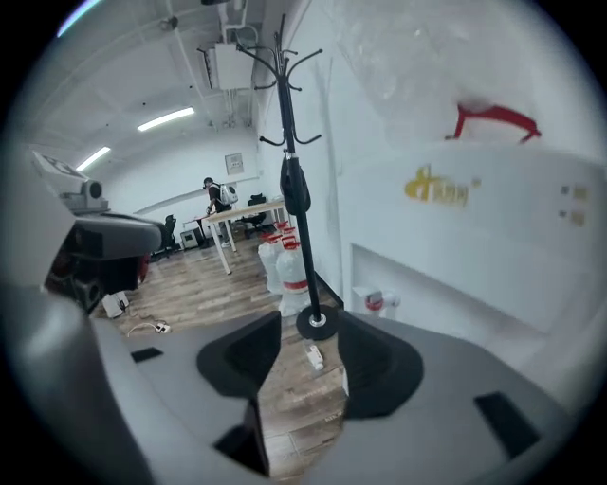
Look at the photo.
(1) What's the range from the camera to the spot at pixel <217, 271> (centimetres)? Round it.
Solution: around 186 centimetres
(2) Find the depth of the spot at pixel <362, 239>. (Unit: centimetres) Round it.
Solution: around 62 centimetres
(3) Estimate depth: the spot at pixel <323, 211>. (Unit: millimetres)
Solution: around 921 millimetres
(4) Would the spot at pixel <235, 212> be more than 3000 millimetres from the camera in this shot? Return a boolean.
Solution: false
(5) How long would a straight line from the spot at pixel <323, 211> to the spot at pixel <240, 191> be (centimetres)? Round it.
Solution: around 372 centimetres
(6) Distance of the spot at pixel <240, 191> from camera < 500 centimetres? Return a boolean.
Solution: true
